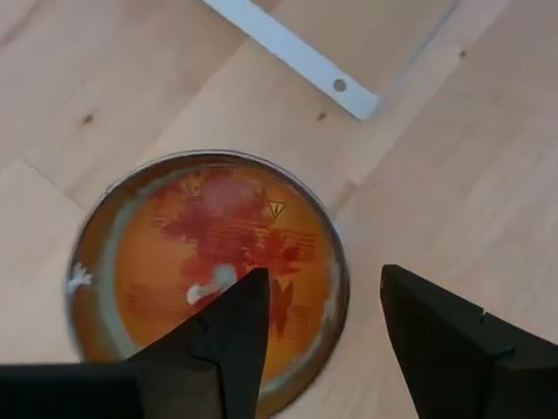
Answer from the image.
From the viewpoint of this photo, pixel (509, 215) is 19.6 cm away.
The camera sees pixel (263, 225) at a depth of 18.1 cm.
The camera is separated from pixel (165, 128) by 19.2 cm.
